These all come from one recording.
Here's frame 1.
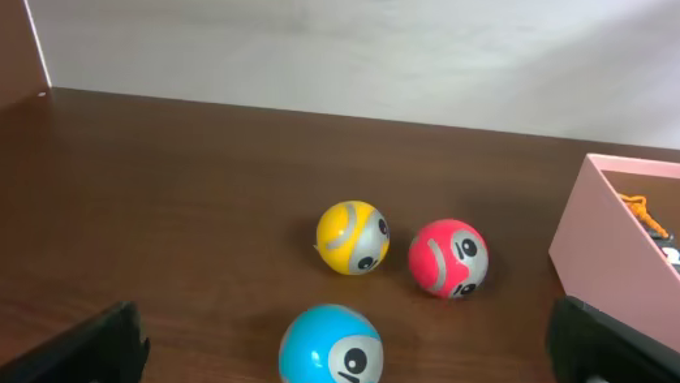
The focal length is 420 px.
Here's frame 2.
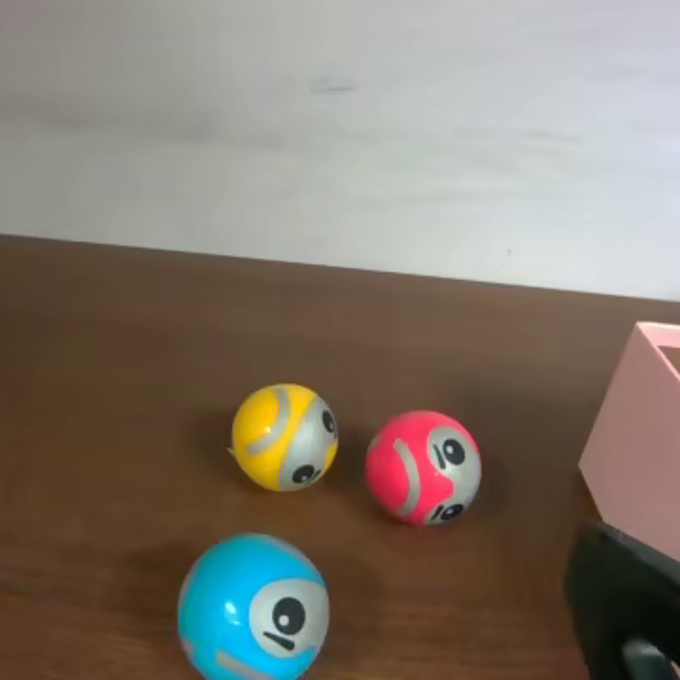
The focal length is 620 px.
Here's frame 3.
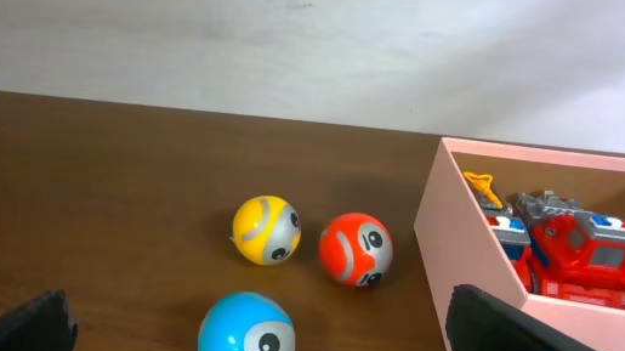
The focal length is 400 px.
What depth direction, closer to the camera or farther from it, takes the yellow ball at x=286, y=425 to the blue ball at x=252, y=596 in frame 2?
closer
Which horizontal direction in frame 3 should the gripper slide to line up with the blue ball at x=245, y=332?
left
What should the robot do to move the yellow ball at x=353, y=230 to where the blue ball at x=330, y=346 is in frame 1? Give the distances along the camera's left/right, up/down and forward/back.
1.3 cm left, 4.8 cm down and 10.0 cm back
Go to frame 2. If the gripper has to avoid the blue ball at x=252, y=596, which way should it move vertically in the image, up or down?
up
